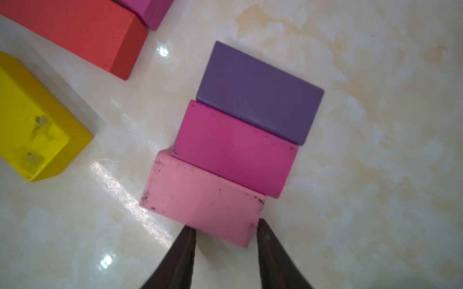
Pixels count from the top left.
Your fingertips get to the pale pink block located at (188, 195) if you move the hand 0.8 inches to the left, 1.1 inches up and 0.1 inches back.
Straight-line range from the fingertips to the purple block located at (246, 88): 3.0 inches.
